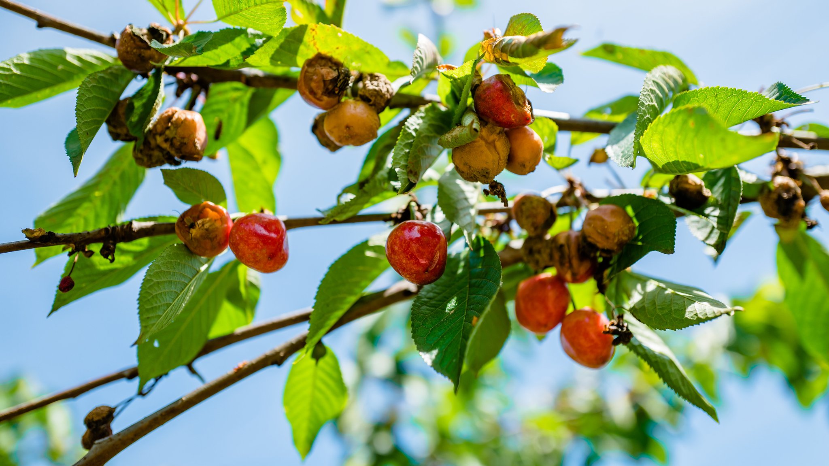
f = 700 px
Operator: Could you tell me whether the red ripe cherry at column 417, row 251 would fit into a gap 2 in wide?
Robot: Yes
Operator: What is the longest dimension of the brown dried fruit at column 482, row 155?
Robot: 0.7 in
